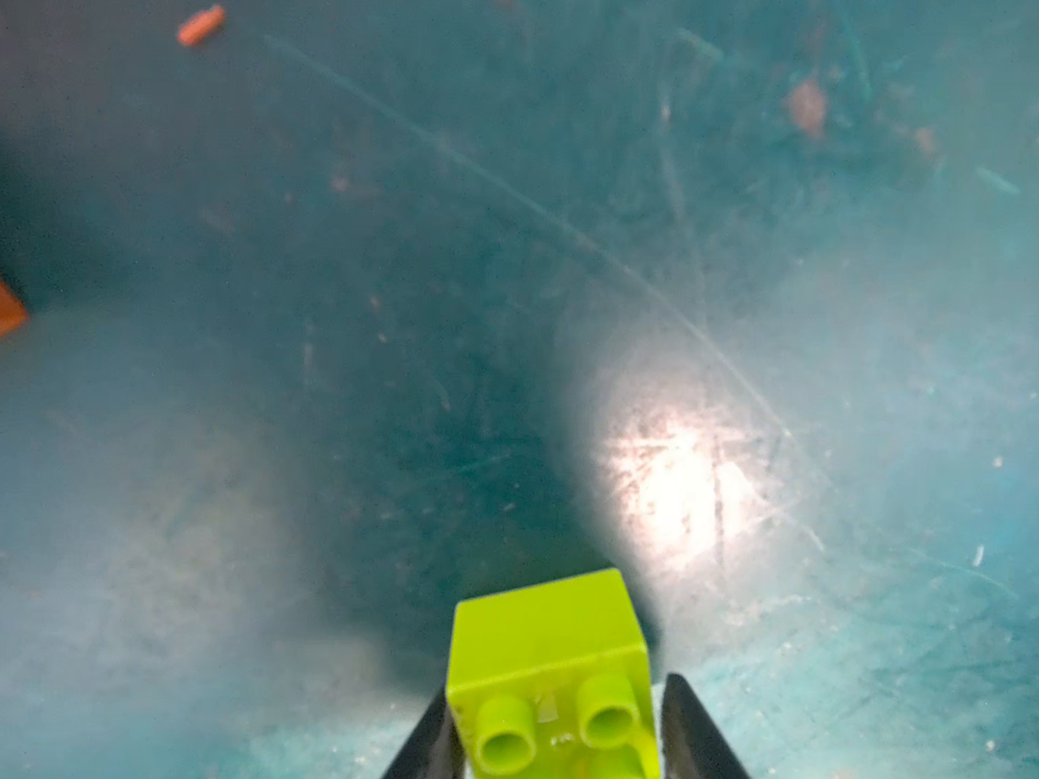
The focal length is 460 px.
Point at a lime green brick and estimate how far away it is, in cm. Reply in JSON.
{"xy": [547, 661], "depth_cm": 7.3}
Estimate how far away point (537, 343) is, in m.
0.07
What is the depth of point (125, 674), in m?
0.08
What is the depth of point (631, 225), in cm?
6.7
